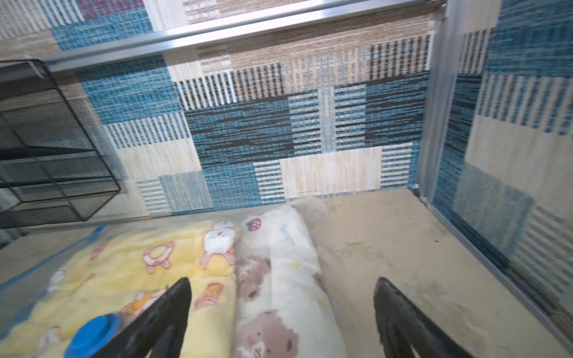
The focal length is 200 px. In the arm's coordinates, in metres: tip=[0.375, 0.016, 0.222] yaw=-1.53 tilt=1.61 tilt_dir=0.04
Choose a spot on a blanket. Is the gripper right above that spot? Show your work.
Blanket: at (279, 263)
Going straight down, the gripper lands: below the image
Gap right in the image ≈ -0.038 m
Gap up in the image ≈ 0.178 m
Image right, in the arm's axes = (cos(yaw), sin(yaw)) = (cos(-1.53), sin(-1.53)) = (0.041, -0.999)
Image up, in the arm's axes = (-sin(yaw), cos(yaw)) = (0.999, 0.041)
Move = gap right × image right + gap up × image up = -0.038 × (0.041, -0.999) + 0.178 × (0.999, 0.041) = (0.176, 0.045) m
Goal = tip + move = (0.375, 0.016) + (0.176, 0.045) = (0.551, 0.061) m
Length of the move = √(0.176² + 0.045²) = 0.182 m
Lined up (within 0.02 m)? 0.182 ≥ 0.02, so no
